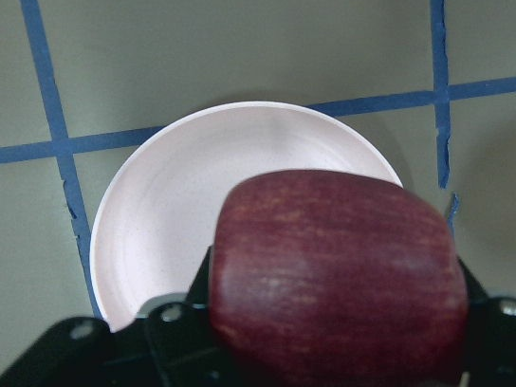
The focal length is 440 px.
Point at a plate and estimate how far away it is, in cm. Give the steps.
Pixel: (175, 207)
Edges: (90, 254), (345, 124)
Span in the image = √((345 - 90)² + (254 - 124)²) = 286 px
Actual span ≈ 16.8 cm
Distance from the camera = focal length × actual span / span in the image = 440 × 16.8 / 286 = 25.8 cm
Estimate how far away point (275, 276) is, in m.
0.108
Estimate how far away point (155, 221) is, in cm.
28.2
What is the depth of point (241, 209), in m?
0.123
